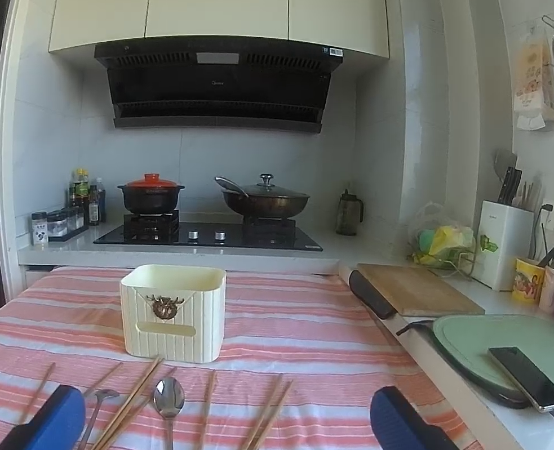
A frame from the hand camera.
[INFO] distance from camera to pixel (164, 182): 121.8 centimetres.
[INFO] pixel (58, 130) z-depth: 116.0 centimetres.
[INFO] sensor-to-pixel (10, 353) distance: 43.0 centimetres.
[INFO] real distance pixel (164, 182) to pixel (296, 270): 58.3 centimetres.
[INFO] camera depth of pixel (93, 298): 70.8 centimetres.
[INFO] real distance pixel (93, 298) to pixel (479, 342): 80.3 centimetres.
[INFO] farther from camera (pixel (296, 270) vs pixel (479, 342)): Pixel (296, 270).
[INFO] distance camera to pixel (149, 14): 102.4 centimetres.
